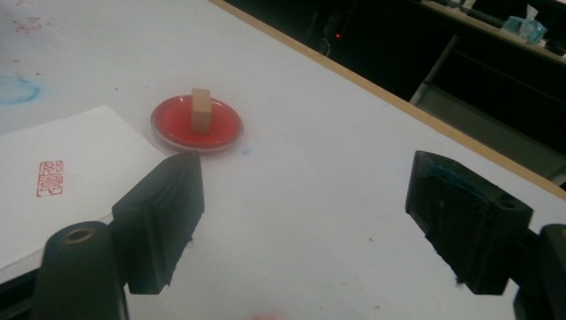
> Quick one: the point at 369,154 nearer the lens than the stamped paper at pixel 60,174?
No.
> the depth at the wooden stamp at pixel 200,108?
23.4 cm.
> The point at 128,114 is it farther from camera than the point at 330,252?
Yes.
